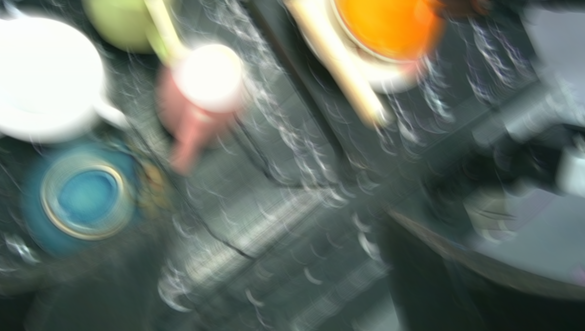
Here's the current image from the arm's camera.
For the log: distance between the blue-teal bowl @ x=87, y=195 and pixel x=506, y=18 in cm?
47.6 cm.

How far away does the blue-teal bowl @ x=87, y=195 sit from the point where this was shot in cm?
26.6 cm.

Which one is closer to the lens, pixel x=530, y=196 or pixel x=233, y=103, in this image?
Pixel x=233, y=103.

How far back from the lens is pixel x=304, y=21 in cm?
24.2 cm.

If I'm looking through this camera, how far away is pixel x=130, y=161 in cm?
29.4 cm.

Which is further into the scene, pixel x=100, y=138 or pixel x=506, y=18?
Pixel x=506, y=18.

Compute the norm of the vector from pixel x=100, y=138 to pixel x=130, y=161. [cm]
3.8 cm.

